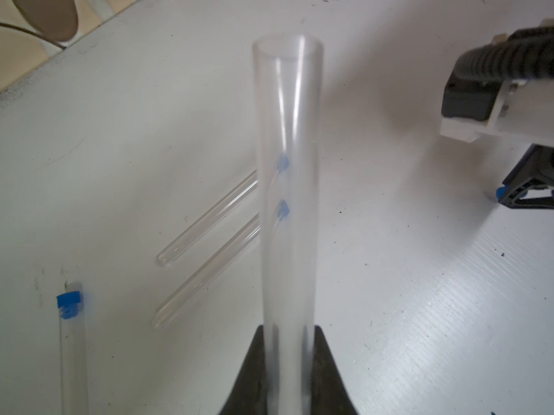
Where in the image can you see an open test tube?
[288,173]

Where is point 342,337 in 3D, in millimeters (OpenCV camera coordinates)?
(59, 109, 205)

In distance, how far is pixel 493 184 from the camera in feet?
0.773

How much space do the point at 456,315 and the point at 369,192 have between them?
0.133 meters

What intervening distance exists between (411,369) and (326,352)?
182mm

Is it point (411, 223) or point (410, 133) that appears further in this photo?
point (410, 133)

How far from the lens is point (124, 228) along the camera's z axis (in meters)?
0.253

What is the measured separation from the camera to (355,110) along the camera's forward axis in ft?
0.906

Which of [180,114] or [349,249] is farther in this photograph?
[180,114]

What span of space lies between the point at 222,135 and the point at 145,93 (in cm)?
12.2

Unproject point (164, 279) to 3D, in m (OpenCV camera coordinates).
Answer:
(-0.108, 0.066, 0.233)

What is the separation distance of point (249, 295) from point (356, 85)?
0.264 m

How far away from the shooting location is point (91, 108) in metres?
0.306

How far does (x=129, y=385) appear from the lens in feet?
0.684

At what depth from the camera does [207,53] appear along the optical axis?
32.1 centimetres

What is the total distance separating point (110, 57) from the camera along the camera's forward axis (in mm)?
332

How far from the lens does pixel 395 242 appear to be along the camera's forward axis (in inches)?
8.89

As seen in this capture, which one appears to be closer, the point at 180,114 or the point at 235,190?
the point at 235,190
